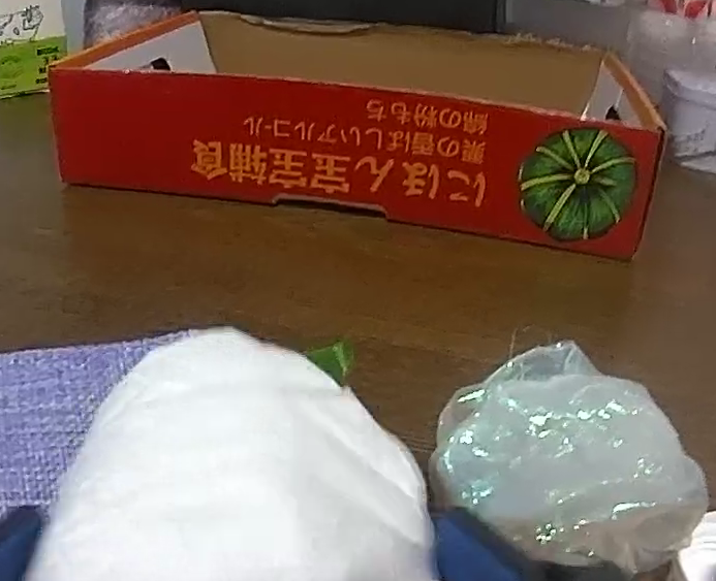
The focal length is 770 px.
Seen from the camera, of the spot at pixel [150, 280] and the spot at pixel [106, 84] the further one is the spot at pixel [106, 84].
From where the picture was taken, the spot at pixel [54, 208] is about 39.6 cm away.
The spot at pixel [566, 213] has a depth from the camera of 37.5 cm.
